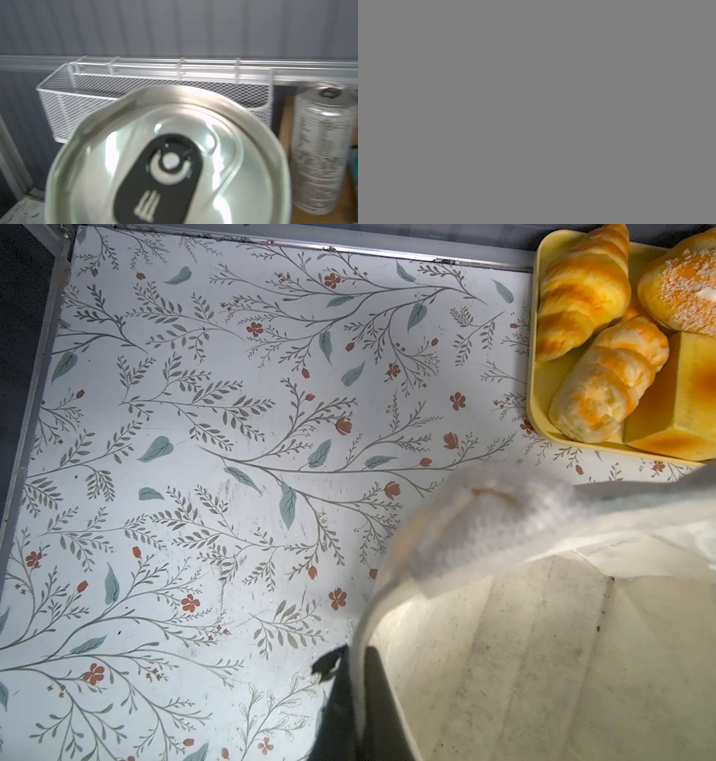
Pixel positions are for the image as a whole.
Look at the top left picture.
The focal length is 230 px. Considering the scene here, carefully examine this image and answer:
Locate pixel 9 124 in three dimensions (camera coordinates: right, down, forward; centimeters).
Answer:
(-54.9, 3.6, 73.0)

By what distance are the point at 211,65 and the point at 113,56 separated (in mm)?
210

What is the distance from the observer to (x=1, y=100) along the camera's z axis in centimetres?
68.0

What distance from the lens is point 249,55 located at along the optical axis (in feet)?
1.222

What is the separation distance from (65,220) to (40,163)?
83.7cm

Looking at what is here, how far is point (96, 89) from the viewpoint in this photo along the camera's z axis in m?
0.475

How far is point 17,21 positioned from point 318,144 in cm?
62.9

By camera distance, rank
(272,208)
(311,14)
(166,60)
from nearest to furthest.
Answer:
1. (272,208)
2. (311,14)
3. (166,60)

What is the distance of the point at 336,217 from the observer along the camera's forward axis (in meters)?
0.294

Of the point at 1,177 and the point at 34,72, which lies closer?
the point at 34,72

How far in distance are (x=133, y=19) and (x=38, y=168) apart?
66.2cm

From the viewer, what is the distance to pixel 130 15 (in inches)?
15.87

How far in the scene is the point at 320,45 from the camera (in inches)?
13.05

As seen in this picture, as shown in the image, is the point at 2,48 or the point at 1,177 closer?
the point at 2,48

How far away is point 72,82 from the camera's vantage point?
479 millimetres

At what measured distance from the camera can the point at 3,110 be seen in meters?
0.704

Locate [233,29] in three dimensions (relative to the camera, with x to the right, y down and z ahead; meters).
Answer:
(0.087, -0.126, 0.358)

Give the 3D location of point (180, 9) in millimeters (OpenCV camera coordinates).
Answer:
(2, -162, 368)

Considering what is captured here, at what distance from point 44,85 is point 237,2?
365mm

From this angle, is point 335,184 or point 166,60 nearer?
point 335,184

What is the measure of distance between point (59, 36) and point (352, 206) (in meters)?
0.581

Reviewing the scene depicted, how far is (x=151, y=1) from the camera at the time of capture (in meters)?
0.376

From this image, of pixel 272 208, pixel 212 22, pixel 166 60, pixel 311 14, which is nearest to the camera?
pixel 272 208
